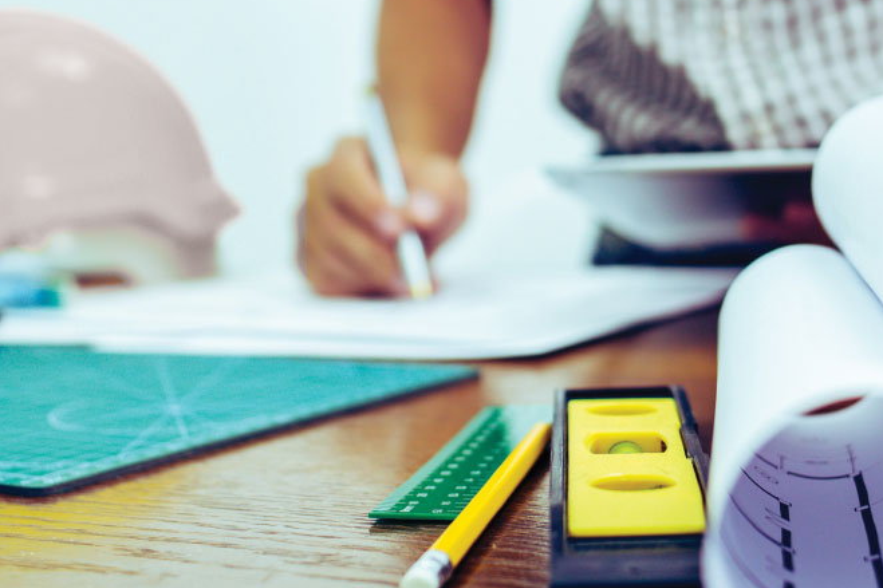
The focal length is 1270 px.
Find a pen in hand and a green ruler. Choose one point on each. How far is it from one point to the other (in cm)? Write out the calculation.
Pen in hand: at (395, 194), depth: about 83.8 cm
Green ruler: at (461, 465), depth: about 41.5 cm
Offset across the image: about 10.3 cm
Depth offset = 83.8 - 41.5 = 42.3 cm
Total distance = sqrt(offset across the image^2 + depth offset^2) = sqrt(10.3^2 + 42.3^2) = 43.5 cm
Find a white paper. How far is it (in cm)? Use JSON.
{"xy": [373, 320], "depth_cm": 69.4}
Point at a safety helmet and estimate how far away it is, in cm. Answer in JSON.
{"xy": [4, 158], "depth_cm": 80.1}
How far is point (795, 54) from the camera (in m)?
0.918
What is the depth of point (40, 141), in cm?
82.6
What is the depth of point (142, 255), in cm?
96.5
